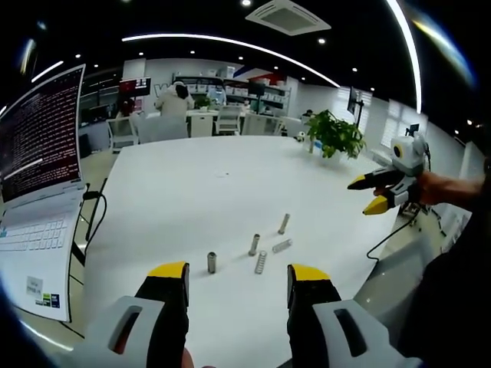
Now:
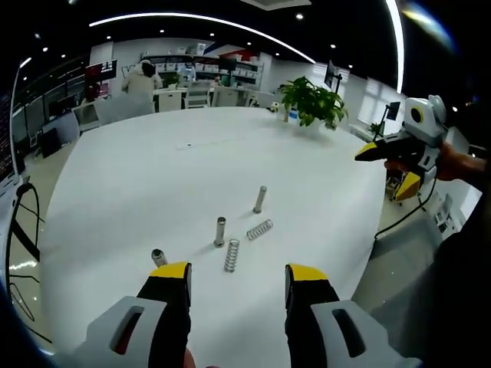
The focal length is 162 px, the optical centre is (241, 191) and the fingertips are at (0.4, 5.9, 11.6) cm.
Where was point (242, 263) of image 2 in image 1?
[267, 270]
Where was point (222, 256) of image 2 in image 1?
[253, 263]
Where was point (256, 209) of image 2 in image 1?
[281, 231]
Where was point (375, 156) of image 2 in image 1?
[364, 186]
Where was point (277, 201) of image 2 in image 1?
[299, 225]
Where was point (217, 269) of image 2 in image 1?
[248, 273]
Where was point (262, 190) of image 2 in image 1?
[286, 217]
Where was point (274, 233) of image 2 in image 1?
[293, 249]
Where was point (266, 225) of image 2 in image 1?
[287, 243]
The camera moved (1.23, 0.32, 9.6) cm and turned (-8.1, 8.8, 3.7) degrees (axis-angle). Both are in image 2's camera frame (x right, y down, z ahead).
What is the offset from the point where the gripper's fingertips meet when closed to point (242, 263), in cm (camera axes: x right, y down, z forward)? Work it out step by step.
In image 1: (267, 270)
Lens distortion: too large to triangulate
Depth: about 22.4 cm
Right of the camera: about 0.1 cm
Down from the camera: about 10.7 cm
From the fingertips = (right, down, depth) - fingertips = (0.1, 10.7, 22.4) - (0.4, 5.9, 11.6) = (-0.3, 4.8, 10.8) cm
Between the fingers? no
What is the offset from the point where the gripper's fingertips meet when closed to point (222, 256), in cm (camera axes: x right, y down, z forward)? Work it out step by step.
In image 1: (253, 263)
Lens distortion: too large to triangulate
Depth: about 22.9 cm
Right of the camera: about -2.8 cm
Down from the camera: about 9.8 cm
From the fingertips = (right, down, depth) - fingertips = (-2.8, 9.8, 22.9) - (0.4, 5.9, 11.6) = (-3.2, 3.9, 11.3) cm
Between the fingers? no
